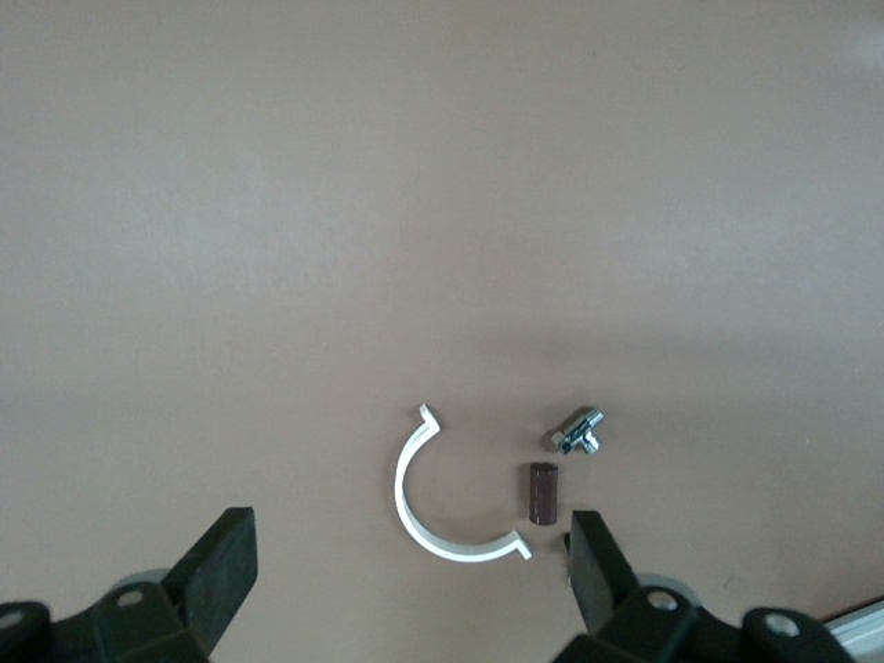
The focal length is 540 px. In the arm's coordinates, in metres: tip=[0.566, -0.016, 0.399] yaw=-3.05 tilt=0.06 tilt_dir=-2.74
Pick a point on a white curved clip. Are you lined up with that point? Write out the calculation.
White curved clip: at (511, 542)
Going straight down, the gripper lands at: (415, 370)
Gap right in the image ≈ 0.099 m
Gap up in the image ≈ -0.189 m
Image right, in the arm's axes = (cos(yaw), sin(yaw)) = (cos(-3.05), sin(-3.05)) = (-0.996, -0.091)
Image up, in the arm's axes = (-sin(yaw), cos(yaw)) = (0.091, -0.996)
Move = gap right × image right + gap up × image up = 0.099 × (-0.996, -0.091) + (-0.189) × (0.091, -0.996) = (-0.116, 0.179) m
Goal = tip + move = (0.566, -0.016) + (-0.116, 0.179) = (0.450, 0.163) m
Length of the move = √((-0.116)² + 0.179²) = 0.213 m
Lined up (within 0.02 m)? 0.213 ≥ 0.02, so no
